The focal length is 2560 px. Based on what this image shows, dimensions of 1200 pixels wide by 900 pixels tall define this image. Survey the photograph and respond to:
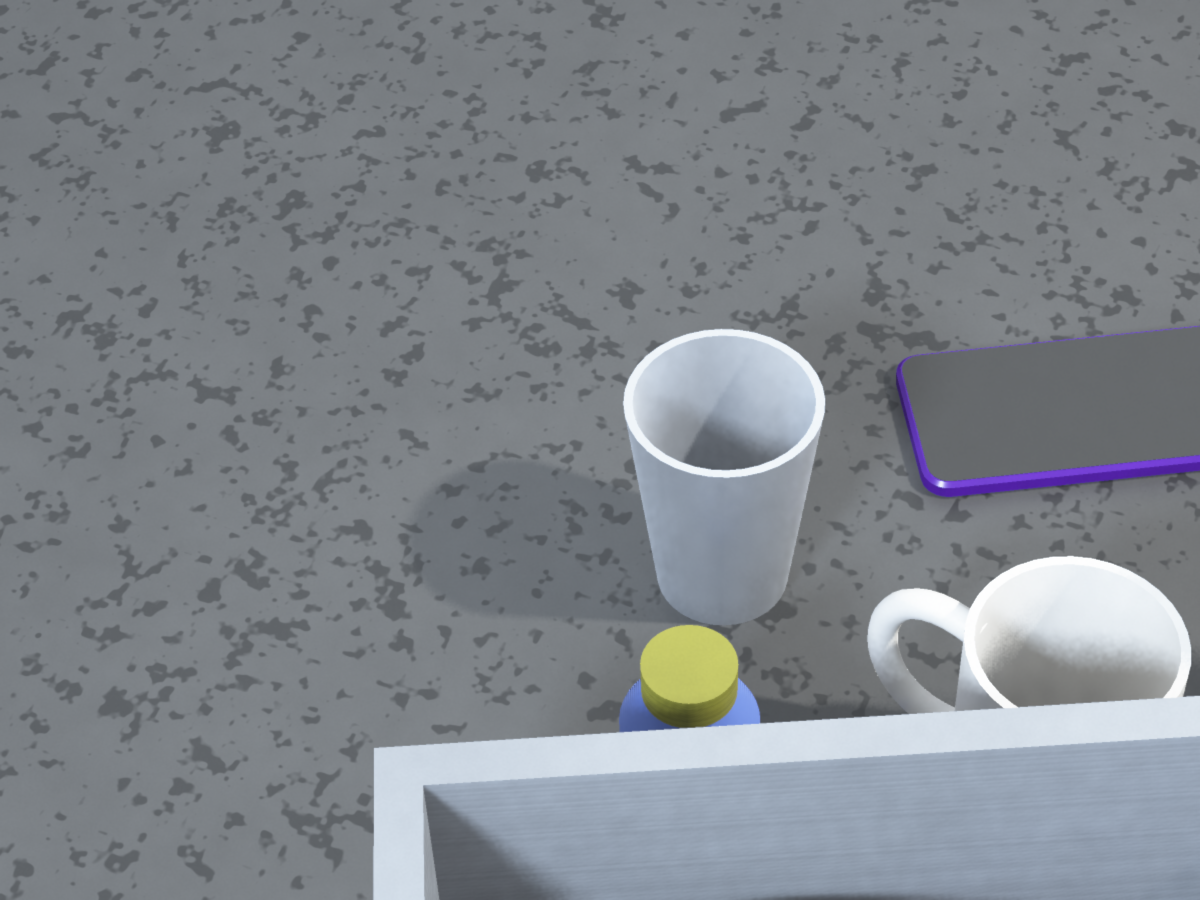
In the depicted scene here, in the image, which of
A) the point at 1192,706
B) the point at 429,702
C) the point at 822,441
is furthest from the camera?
the point at 822,441

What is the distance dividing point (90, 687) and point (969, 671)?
1.035 feet

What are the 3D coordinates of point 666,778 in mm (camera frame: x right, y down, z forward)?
(19, 94, 731)

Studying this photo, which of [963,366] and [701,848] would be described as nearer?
[701,848]

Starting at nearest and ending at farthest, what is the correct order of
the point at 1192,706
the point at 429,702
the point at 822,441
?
the point at 1192,706 → the point at 429,702 → the point at 822,441

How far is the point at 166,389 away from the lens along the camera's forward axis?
0.997 m

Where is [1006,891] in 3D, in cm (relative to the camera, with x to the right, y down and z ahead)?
(12.5, 13.5, 78.7)

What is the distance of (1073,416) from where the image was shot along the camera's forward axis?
0.962 metres

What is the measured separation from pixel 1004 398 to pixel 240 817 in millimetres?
327

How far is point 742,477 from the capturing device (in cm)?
83.7

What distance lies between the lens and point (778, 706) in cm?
88.8

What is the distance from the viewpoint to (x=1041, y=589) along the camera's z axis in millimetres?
816

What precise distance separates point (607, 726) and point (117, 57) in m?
0.424

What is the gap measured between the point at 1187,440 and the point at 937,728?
0.865 feet

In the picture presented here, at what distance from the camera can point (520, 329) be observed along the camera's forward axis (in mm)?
1013

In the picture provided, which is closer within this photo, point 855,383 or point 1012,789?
point 1012,789

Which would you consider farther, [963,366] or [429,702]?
[963,366]

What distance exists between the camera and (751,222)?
3.443ft

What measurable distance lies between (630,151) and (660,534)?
0.823ft

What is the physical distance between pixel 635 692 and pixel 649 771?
0.075 meters

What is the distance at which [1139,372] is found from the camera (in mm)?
976

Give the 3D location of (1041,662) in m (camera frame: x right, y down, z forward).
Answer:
(0.146, 0.070, 0.846)

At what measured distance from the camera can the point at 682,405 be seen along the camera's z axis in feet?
2.940
